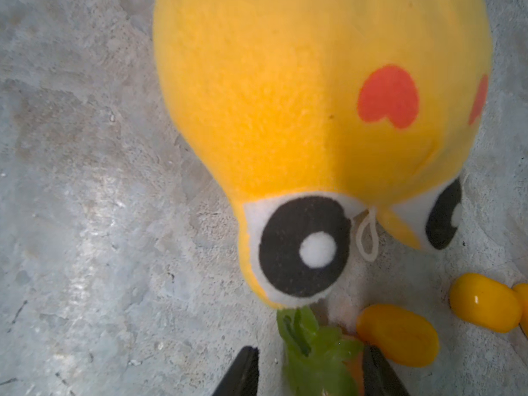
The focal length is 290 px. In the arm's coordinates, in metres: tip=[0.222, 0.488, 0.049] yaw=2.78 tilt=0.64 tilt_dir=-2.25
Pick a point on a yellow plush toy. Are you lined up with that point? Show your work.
Yellow plush toy: at (323, 46)
Spot straight below the gripper: (292, 341)
Error right in the image ≈ -0.006 m (measured in the arm's xy plane; from this camera angle, the point appears right of the landing spot)
Error up in the image ≈ 0.077 m
Image right, in the arm's axes = (cos(yaw), sin(yaw)) = (cos(2.78), sin(2.78)) = (-0.935, 0.354)
Image up, in the arm's axes = (-sin(yaw), cos(yaw)) = (-0.354, -0.935)
Move = error right * image right + error up * image up = -0.006 * (-0.935, 0.354) + 0.077 * (-0.354, -0.935) = (-0.022, -0.074) m
New position = tip + move = (0.222, 0.488) + (-0.022, -0.074) = (0.200, 0.414) m
Distance to move = sqrt((-0.022)^2 + (-0.074)^2) = 0.077 m
Lined up (within 0.02 m)? 0.077 >= 0.02, so no
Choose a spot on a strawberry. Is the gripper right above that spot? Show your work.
Strawberry: at (323, 355)
Spot straight below the gripper: (292, 341)
Error right in the image ≈ 0.011 m
Error up in the image ≈ -0.004 m
Image right, in the arm's axes = (cos(yaw), sin(yaw)) = (cos(2.78), sin(2.78)) = (-0.935, 0.354)
Image up, in the arm's axes = (-sin(yaw), cos(yaw)) = (-0.354, -0.935)
Move = error right * image right + error up * image up = 0.011 * (-0.935, 0.354) + (-0.004) * (-0.354, -0.935) = (-0.009, 0.008) m
New position = tip + move = (0.222, 0.488) + (-0.009, 0.008) = (0.213, 0.496) m
Distance to move = sqrt((-0.009)^2 + 0.008^2) = 0.012 m
Lined up (within 0.02 m)? 0.012 < 0.02, so yes
